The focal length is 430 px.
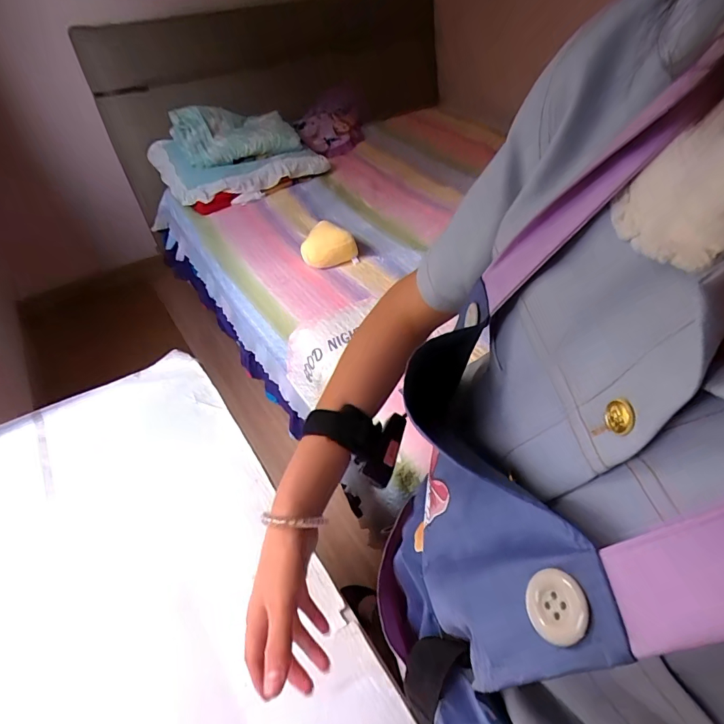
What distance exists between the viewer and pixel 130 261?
235.4 centimetres

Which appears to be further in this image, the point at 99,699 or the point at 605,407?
the point at 99,699

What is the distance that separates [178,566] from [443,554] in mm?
489

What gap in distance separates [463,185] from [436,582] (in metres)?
2.317

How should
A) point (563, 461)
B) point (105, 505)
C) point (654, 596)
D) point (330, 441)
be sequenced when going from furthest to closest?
point (105, 505)
point (330, 441)
point (563, 461)
point (654, 596)

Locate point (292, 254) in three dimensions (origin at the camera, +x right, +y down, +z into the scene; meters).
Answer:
(-0.260, -0.403, 1.612)

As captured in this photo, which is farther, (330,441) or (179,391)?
(179,391)

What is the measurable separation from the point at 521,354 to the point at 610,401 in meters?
0.057

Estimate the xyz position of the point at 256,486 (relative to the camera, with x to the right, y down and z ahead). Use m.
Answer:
(-0.160, 0.189, 0.652)

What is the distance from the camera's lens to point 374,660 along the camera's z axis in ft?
1.592

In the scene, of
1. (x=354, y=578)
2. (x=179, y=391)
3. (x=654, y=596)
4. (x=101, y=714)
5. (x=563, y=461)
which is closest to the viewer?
(x=654, y=596)

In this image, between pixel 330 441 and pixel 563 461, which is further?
pixel 330 441

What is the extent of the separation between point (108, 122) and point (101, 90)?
235 millimetres

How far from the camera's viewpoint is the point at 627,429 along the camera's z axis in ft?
0.546

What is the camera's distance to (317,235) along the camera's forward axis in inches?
62.52

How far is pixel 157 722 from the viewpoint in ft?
1.549

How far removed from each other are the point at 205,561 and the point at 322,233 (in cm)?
125.7

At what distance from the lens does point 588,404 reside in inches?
7.29

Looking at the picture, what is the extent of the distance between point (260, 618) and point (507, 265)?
31.5 cm

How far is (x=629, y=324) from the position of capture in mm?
174

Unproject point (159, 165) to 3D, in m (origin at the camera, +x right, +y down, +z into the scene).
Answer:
(-0.919, -0.891, 1.946)

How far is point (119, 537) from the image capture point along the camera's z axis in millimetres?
634

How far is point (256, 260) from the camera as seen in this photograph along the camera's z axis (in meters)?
1.475
